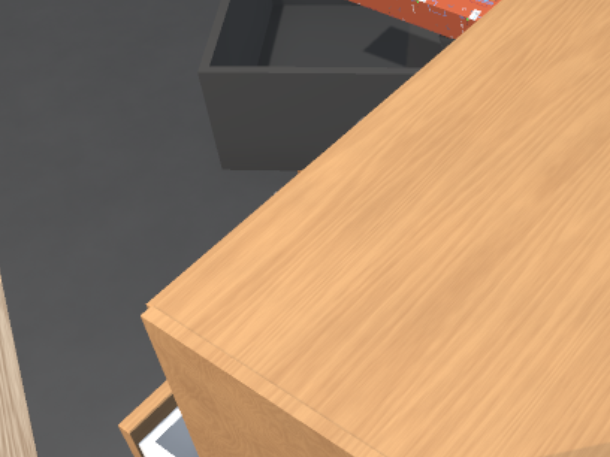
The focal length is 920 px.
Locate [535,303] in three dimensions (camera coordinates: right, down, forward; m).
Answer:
(0.102, 0.033, 0.397)

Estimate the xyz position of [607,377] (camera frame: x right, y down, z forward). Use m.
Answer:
(0.125, 0.061, 0.366)

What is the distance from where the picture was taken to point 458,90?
0.507 metres

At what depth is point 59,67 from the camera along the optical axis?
1.113m

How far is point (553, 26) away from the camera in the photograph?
0.539m

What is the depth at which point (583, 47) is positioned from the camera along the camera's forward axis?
523mm

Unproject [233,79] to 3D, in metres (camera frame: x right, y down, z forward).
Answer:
(-0.064, -0.136, 0.875)

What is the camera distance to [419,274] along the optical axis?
1.370 ft

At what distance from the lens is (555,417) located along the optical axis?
356mm

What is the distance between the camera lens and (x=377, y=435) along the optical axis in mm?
361

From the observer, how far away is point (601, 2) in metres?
0.551

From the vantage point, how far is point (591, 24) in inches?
21.14
